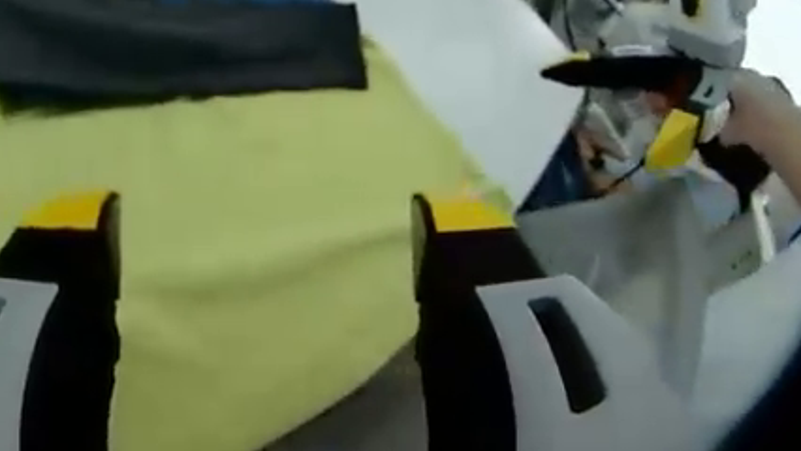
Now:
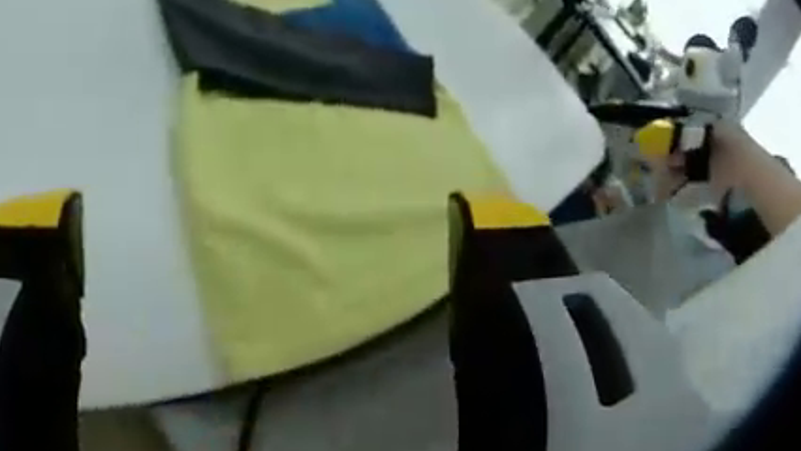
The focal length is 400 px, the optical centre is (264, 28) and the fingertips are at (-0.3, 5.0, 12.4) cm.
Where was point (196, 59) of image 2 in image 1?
out of view
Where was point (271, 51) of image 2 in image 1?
[116, 37]
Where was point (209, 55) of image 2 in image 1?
[16, 60]
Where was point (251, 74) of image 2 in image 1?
[72, 78]
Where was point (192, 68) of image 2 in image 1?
out of view
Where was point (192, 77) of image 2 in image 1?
out of view
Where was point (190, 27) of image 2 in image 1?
[4, 23]
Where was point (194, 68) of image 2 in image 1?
out of view
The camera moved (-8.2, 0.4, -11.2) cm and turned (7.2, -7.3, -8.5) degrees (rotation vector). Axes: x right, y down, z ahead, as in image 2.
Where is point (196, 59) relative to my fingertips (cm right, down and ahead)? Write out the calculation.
In image 1: out of view, so can't triangulate
Depth by eye: about 33.0 cm
Right of the camera = (x - centre x) * depth / focal length = (196 - 264) * 33.0 / 400 = -5.6 cm
Down from the camera = (y - centre y) * depth / focal length = (59 - 28) * 33.0 / 400 = 2.6 cm
Offset = (right, down, depth) - fingertips = (-5.6, 2.6, 33.0) - (-0.3, 5.0, 12.4) = (-5.3, -2.4, 20.6) cm
Is that point where the fingertips would close? no
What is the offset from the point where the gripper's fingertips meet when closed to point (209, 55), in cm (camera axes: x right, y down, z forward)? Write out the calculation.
In image 1: (16, 60)
Lens distortion: too large to triangulate
Depth by eye: about 34.4 cm
Right of the camera = (x - centre x) * depth / focal length = (209 - 264) * 34.4 / 400 = -4.7 cm
Down from the camera = (y - centre y) * depth / focal length = (55 - 28) * 34.4 / 400 = 2.3 cm
Offset = (right, down, depth) - fingertips = (-4.7, 2.3, 34.4) - (-0.3, 5.0, 12.4) = (-4.4, -2.7, 22.0) cm
Is that point where the fingertips would close? no
